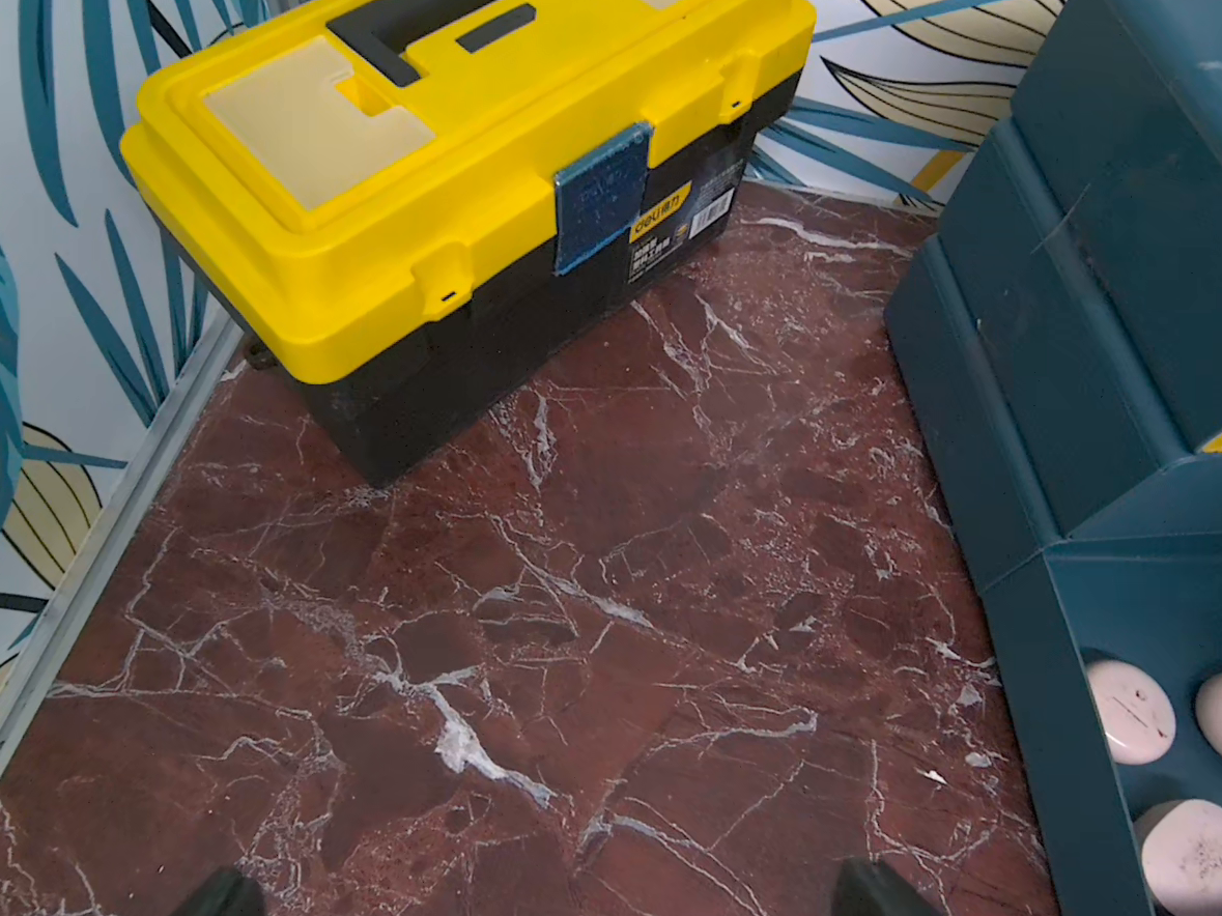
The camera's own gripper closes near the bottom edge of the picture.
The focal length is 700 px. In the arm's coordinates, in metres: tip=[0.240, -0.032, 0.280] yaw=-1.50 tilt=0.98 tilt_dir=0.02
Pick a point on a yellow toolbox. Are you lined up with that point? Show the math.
Yellow toolbox: pixel (428, 170)
Where the gripper would land if lowered vertically: (507, 903)
Offset right in the picture ~ -0.045 m
Offset up in the picture ~ 0.259 m
Picture right, in the arm's axes = (cos(yaw), sin(yaw)) = (cos(-1.50), sin(-1.50)) = (0.071, -0.997)
Picture up, in the arm's axes = (-sin(yaw), cos(yaw)) = (0.997, 0.071)
Move = offset right * picture right + offset up * picture up = -0.045 * (0.071, -0.997) + 0.259 * (0.997, 0.071) = (0.255, 0.063) m
New position = tip + move = (0.240, -0.032) + (0.255, 0.063) = (0.495, 0.031) m
Length of the move = sqrt(0.255**2 + 0.063**2) = 0.263 m
Lined up (within 0.02 m)? 0.263 >= 0.02, so no
